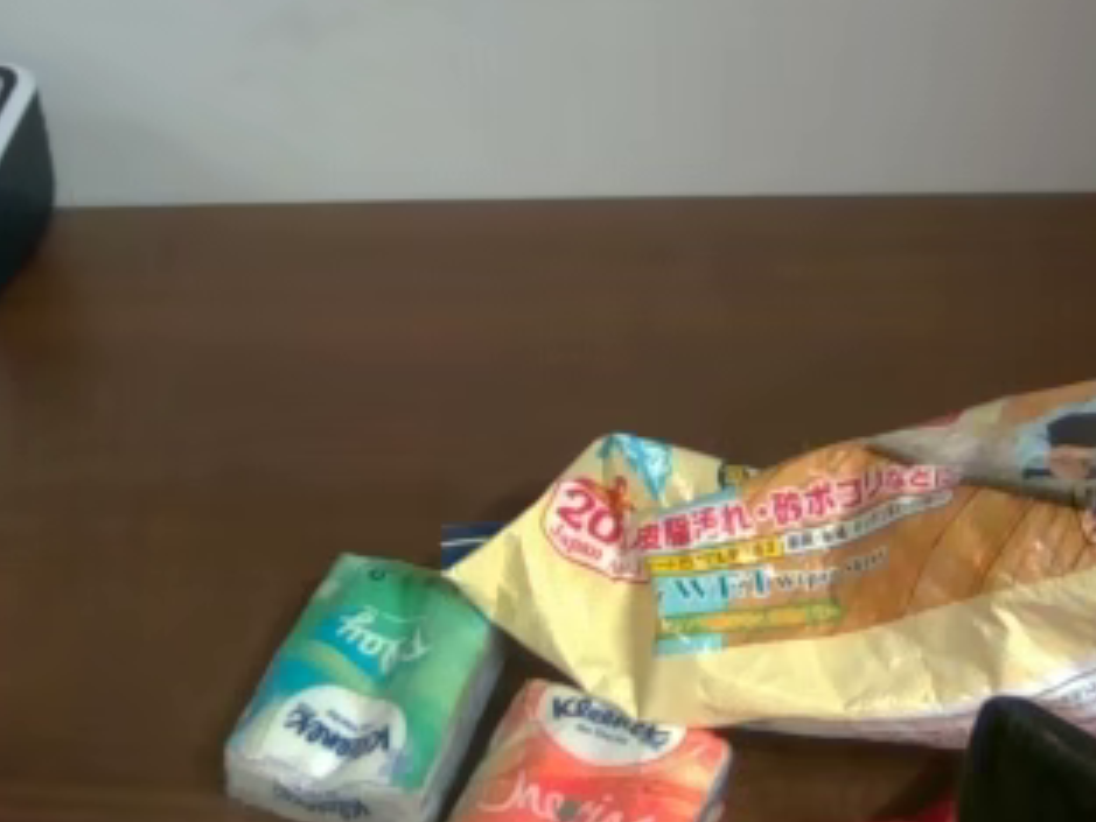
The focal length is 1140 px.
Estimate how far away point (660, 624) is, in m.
0.27
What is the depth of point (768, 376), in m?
0.46
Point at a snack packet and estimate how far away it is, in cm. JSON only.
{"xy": [1055, 547], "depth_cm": 21.8}
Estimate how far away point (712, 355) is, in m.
0.48
